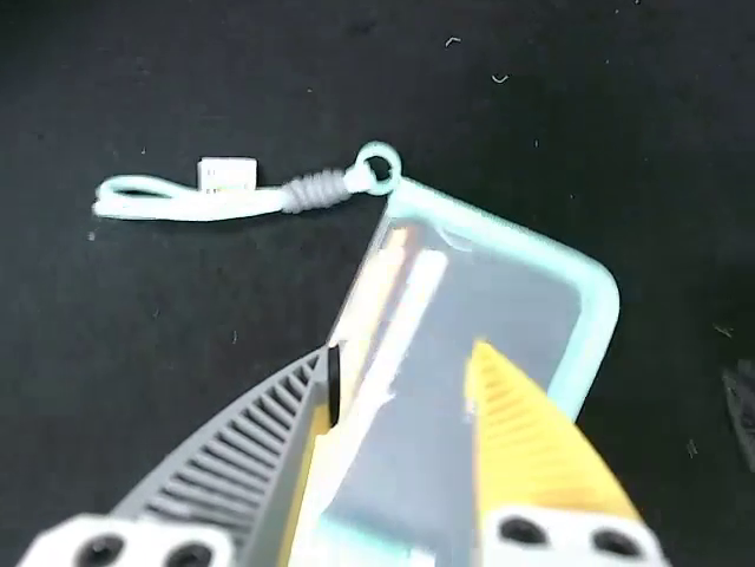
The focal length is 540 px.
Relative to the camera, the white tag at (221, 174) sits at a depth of 28.0 cm.
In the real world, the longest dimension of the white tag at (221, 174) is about 3.0 cm.
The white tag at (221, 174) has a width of 1.7 cm.
